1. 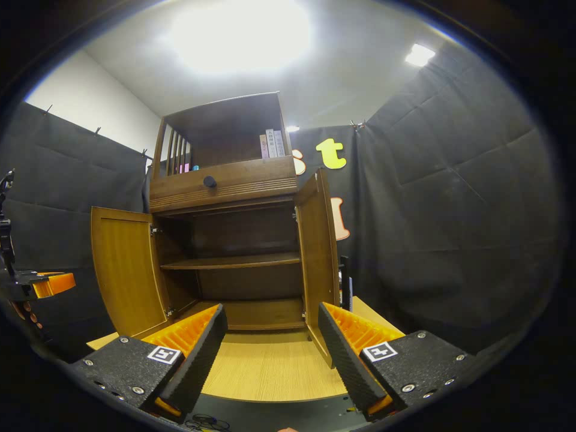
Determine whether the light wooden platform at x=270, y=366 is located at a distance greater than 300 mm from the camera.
Yes.
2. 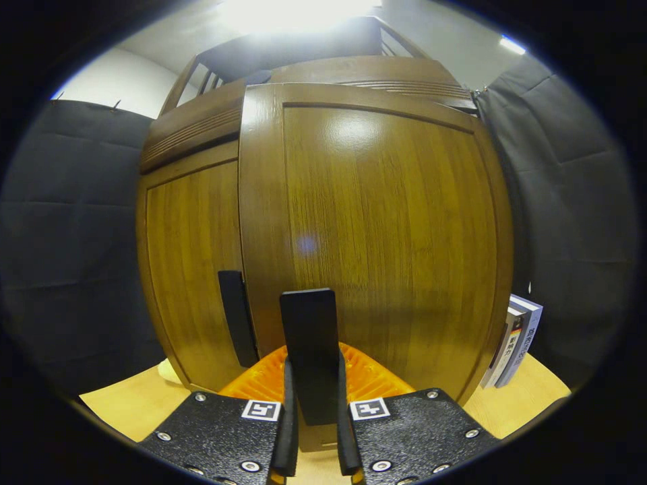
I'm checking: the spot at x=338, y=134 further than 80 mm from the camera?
Yes.
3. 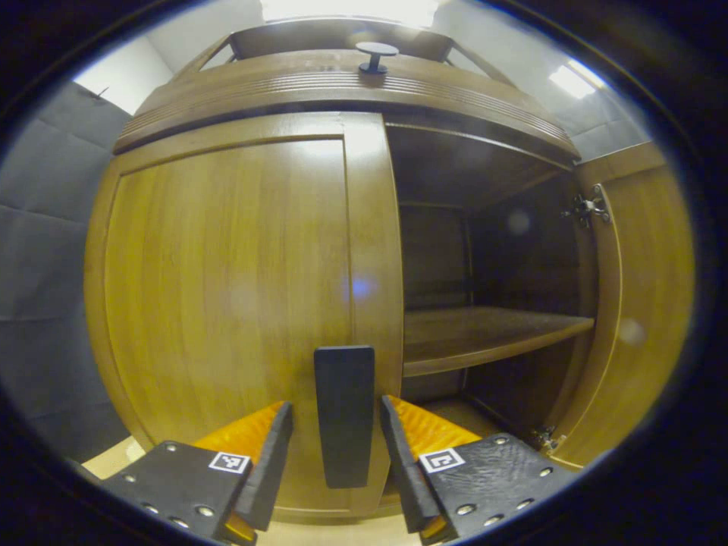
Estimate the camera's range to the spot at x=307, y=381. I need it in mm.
154 mm.
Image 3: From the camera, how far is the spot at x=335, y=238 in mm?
163 mm.
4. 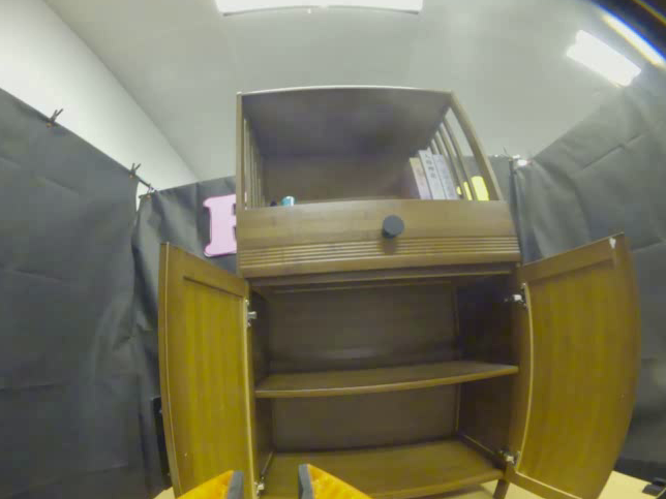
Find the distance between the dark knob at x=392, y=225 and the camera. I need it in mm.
524 mm.
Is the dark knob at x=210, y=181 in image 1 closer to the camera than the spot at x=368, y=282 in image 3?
No.
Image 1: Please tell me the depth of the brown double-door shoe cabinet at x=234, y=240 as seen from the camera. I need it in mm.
933 mm.
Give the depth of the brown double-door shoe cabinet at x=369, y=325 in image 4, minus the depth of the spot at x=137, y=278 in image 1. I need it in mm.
384 mm.
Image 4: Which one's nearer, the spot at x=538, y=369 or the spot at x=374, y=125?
The spot at x=538, y=369.
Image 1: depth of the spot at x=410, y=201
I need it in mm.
870 mm.
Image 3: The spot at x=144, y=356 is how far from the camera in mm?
128 mm.
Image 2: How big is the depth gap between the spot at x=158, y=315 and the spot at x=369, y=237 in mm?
45 mm.
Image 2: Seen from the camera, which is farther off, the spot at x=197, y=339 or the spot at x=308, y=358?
The spot at x=197, y=339.
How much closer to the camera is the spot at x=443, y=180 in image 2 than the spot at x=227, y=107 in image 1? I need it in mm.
605 mm.
